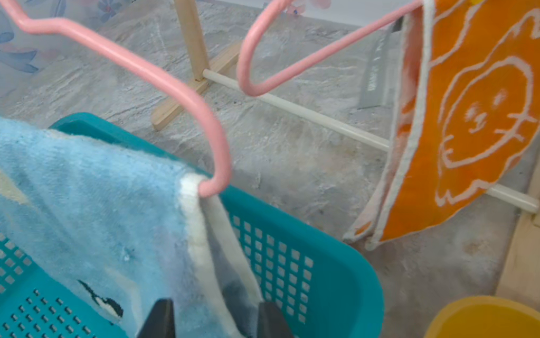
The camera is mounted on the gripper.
Prompt: From where this photo was taken, how far away is the spot at pixel 432,65? [mm] Format: JSON
Response: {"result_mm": 225}

Prompt: Of the spot at pixel 424,231 and the spot at pixel 314,319, which has the smaller depth? Format: JSON
Response: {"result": "spot at pixel 314,319"}

Prompt: What's the camera's distance to the spot at pixel 506,236? [mm] Format: JSON
Response: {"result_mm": 376}

